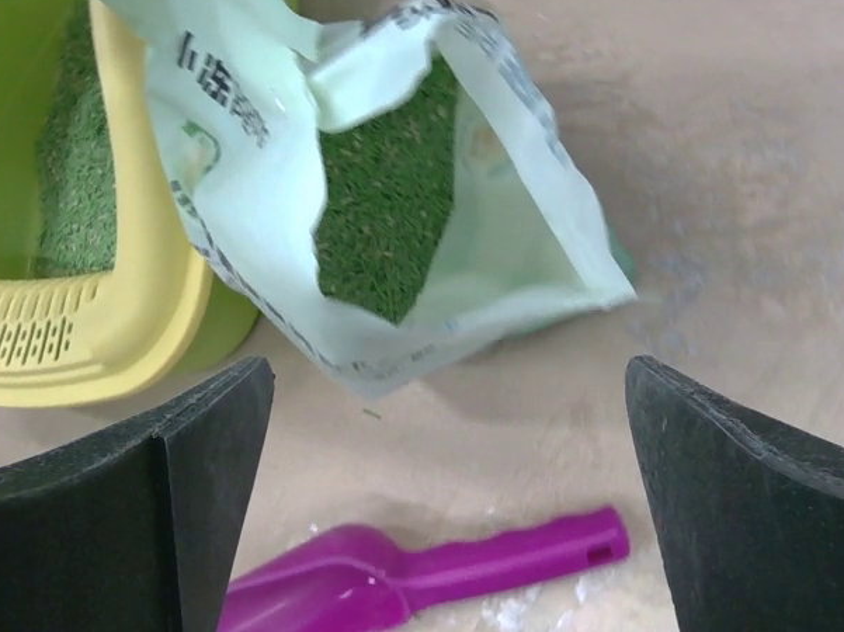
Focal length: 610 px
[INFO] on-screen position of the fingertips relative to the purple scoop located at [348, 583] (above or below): Above.
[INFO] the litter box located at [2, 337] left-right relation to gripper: Left.
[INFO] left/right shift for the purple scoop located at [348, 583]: Left by 5 cm.
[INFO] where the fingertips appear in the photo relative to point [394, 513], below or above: Above.
